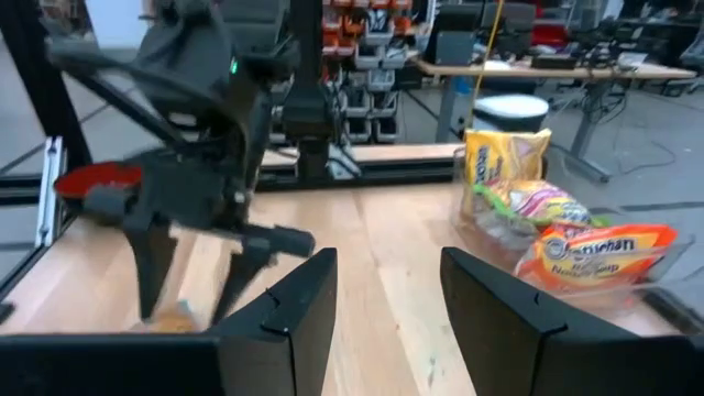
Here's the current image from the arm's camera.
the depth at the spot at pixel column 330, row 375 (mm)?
The distance between the lens and the spot at pixel column 330, row 375 is 322 millimeters.

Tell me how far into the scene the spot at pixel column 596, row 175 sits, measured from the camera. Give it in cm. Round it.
The spot at pixel column 596, row 175 lies at roughly 264 centimeters from the camera.

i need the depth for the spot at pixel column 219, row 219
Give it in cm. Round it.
The camera sees the spot at pixel column 219, row 219 at a depth of 26 centimeters.

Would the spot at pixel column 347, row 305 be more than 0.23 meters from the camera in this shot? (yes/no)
yes

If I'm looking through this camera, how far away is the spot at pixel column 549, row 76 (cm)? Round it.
From the viewpoint of this photo, the spot at pixel column 549, row 76 is 218 centimeters away.

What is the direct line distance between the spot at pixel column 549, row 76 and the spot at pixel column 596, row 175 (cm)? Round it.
The distance separating the spot at pixel column 549, row 76 and the spot at pixel column 596, row 175 is roughly 97 centimeters.

